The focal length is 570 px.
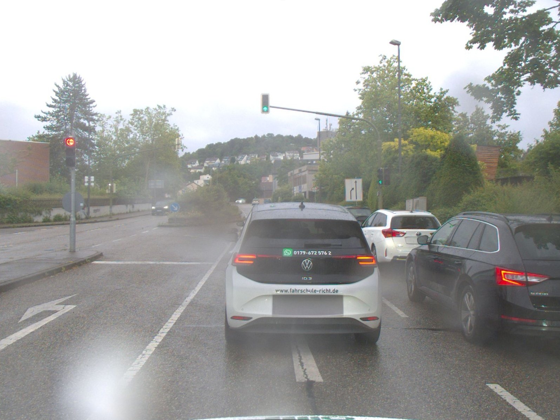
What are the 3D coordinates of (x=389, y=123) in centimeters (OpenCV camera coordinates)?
(1120, -847, 5795)

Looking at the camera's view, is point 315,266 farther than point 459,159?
No

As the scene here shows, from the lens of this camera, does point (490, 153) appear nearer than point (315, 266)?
No

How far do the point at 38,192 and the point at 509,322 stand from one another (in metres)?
52.1

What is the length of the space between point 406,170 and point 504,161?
49.3 meters

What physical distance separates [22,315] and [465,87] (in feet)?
40.4

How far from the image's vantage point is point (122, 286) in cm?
1092

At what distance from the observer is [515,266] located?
5857mm

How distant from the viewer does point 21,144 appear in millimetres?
76844

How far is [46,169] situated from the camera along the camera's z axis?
78511 mm

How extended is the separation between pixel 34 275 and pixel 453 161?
20.0 m

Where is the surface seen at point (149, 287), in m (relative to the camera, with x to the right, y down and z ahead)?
(-2.47, 1.40, 10.73)

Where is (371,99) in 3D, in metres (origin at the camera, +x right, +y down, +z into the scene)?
(8.70, -10.04, 53.64)

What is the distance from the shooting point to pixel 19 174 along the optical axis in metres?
76.6

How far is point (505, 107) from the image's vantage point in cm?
1545

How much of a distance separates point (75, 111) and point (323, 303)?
265 feet

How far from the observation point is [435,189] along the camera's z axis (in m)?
27.2

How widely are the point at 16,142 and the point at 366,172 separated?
53776 millimetres

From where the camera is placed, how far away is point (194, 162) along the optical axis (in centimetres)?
3561

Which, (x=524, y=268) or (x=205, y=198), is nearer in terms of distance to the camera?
(x=524, y=268)

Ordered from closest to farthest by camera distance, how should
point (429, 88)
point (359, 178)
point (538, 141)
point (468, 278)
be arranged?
point (468, 278)
point (538, 141)
point (359, 178)
point (429, 88)

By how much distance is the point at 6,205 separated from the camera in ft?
135

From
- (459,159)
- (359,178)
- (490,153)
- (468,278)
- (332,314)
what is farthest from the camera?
(490,153)
